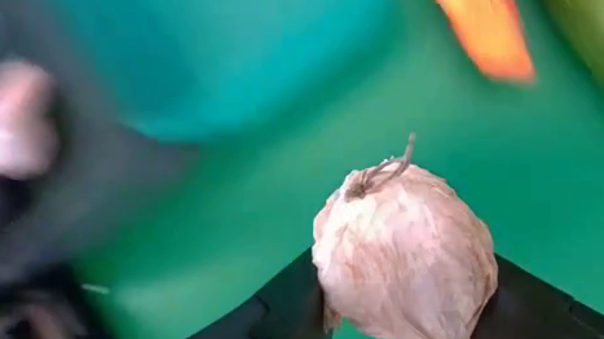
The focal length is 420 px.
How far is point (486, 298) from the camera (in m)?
0.079
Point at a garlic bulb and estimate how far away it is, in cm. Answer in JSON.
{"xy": [402, 247], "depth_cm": 8.1}
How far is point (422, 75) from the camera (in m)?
0.231
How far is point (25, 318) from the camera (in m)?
0.255
